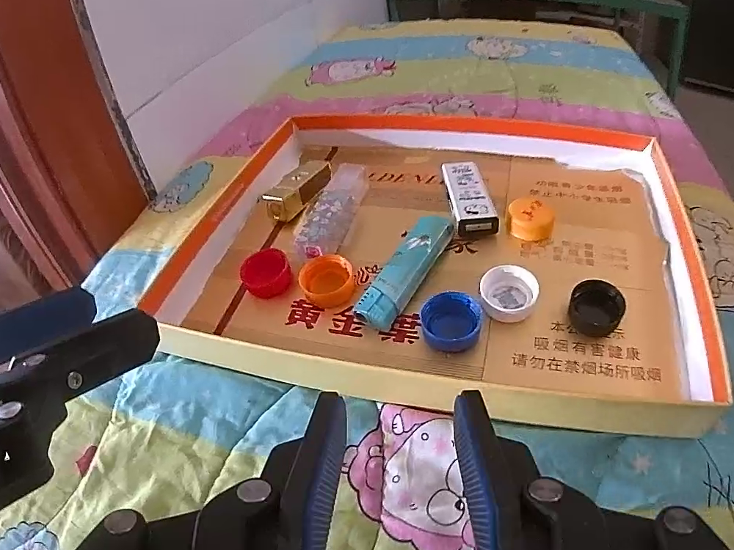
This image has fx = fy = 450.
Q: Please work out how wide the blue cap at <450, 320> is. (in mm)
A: 31 millimetres
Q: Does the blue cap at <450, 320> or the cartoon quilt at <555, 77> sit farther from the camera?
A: the cartoon quilt
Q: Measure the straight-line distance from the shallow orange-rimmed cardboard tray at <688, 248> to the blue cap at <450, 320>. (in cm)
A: 14.4 centimetres
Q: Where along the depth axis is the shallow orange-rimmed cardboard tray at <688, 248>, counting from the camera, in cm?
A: 22.0 centimetres
